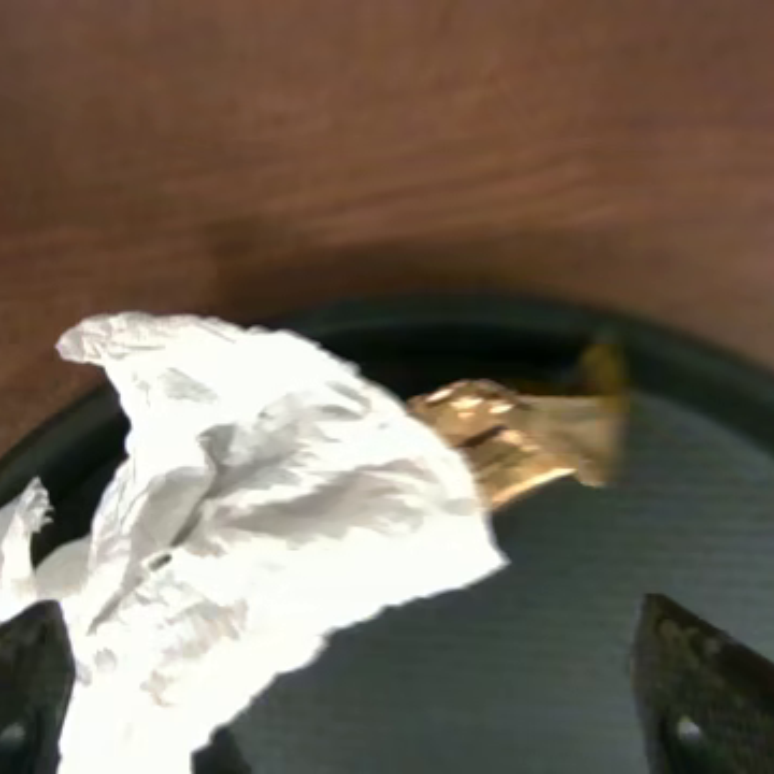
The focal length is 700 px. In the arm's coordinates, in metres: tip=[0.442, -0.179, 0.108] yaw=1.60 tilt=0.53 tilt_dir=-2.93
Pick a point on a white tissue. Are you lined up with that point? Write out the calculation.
White tissue: at (291, 517)
Going straight down, the gripper lands at: (385, 544)
Gap right in the image ~ -0.024 m
Gap up in the image ~ 0.007 m
Image right, in the arm's axes = (cos(yaw), sin(yaw)) = (cos(1.60), sin(1.60)) = (-0.029, 1.000)
Image up, in the arm's axes = (-sin(yaw), cos(yaw)) = (-1.000, -0.029)
Move = gap right * image right + gap up * image up = -0.024 * (-0.029, 1.000) + 0.007 * (-1.000, -0.029) = (-0.006, -0.024) m
Goal = tip + move = (0.442, -0.179) + (-0.006, -0.024) = (0.436, -0.203) m
Length of the move = sqrt((-0.006)**2 + (-0.024)**2) = 0.025 m
Lined up (within 0.02 m)? 0.025 >= 0.02, so no
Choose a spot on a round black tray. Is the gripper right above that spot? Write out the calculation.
Round black tray: at (768, 517)
Going straight down, the gripper lands at: (385, 544)
Gap right in the image ~ 0.105 m
Gap up in the image ~ 0.005 m
Image right, in the arm's axes = (cos(yaw), sin(yaw)) = (cos(1.60), sin(1.60)) = (-0.029, 1.000)
Image up, in the arm's axes = (-sin(yaw), cos(yaw)) = (-1.000, -0.029)
Move = gap right * image right + gap up * image up = 0.105 * (-0.029, 1.000) + 0.005 * (-1.000, -0.029) = (-0.008, 0.105) m
Goal = tip + move = (0.442, -0.179) + (-0.008, 0.105) = (0.434, -0.074) m
Length of the move = sqrt((-0.008)**2 + 0.105**2) = 0.105 m
Lined up (within 0.02 m)? 0.105 >= 0.02, so no
